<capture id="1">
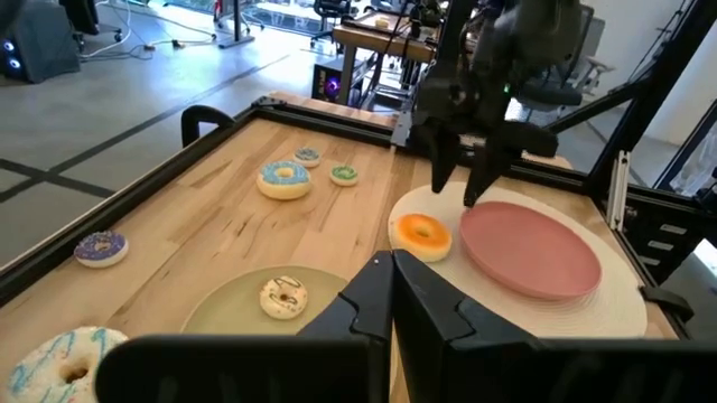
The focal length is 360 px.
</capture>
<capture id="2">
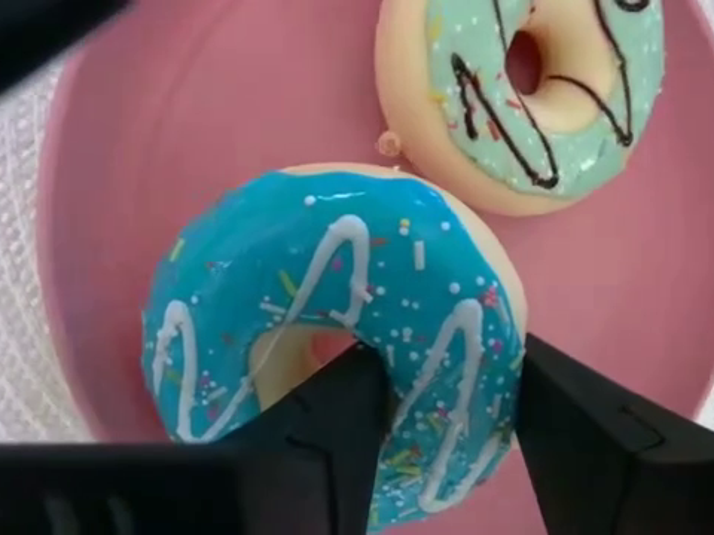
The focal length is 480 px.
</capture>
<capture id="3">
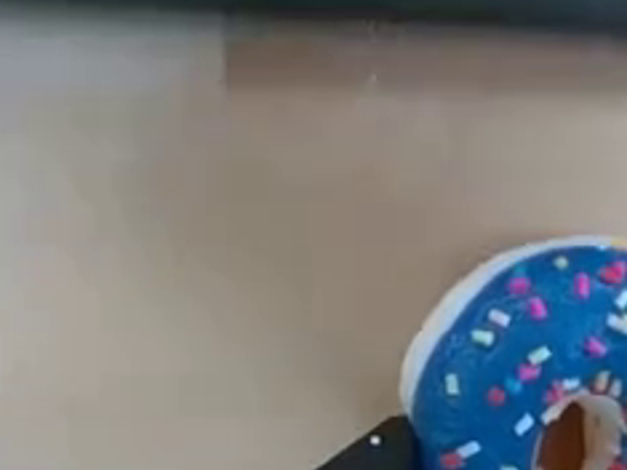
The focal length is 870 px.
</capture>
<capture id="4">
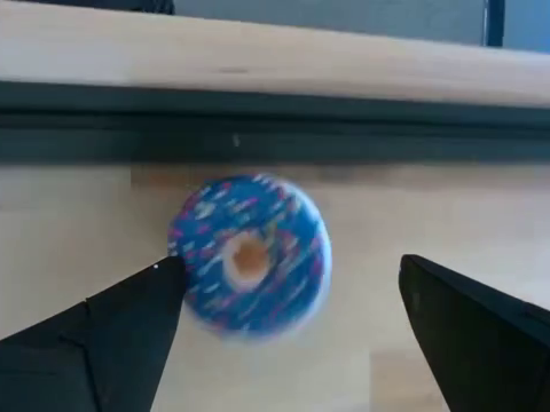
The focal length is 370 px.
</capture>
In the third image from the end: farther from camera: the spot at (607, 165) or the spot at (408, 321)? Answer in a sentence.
The farther one is the spot at (607, 165).
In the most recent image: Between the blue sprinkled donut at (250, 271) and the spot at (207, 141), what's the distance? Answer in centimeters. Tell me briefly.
roughly 3.9cm
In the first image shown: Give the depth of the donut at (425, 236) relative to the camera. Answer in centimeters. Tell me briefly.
Depth: 49.9cm.
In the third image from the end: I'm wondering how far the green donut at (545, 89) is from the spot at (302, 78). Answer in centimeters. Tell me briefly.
6.3cm
